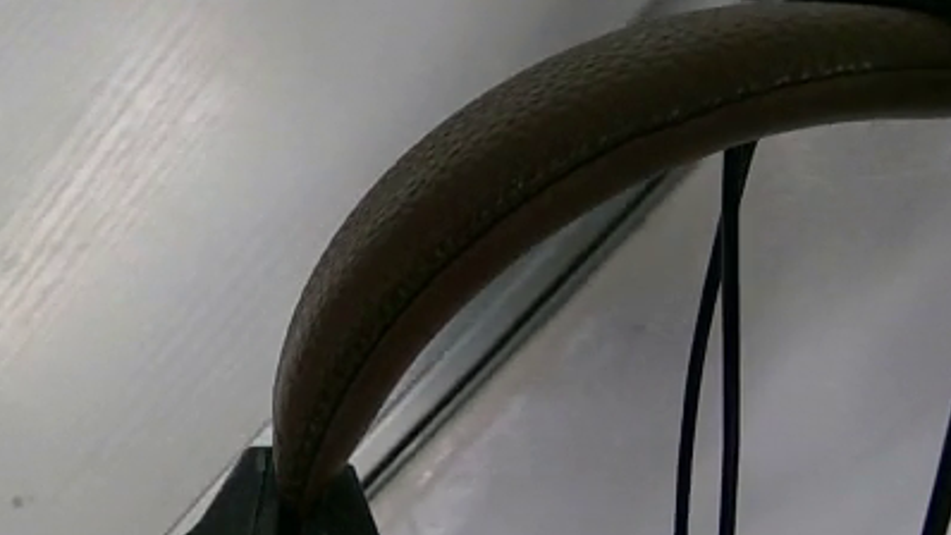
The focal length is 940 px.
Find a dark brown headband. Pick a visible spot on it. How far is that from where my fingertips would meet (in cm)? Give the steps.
Where the fingertips would meet: at (301, 474), depth ≈ 14.9 cm
Dark brown headband: at (643, 99), depth ≈ 10.0 cm
Forward = object depth - fingertip depth = 10.0 - 14.9 = -4.9 cm
Right of the fingertips ≈ 3.9 cm
Down from the fingertips ≈ -4.6 cm
Straight-line distance = sqrt(forward^2 + right^2 + down^2) = sqrt((-4.9)^2 + 3.9^2 + (-4.6)^2) = 7.8 cm
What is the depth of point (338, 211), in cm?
28.6
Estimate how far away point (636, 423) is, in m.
0.303
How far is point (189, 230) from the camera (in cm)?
28.7
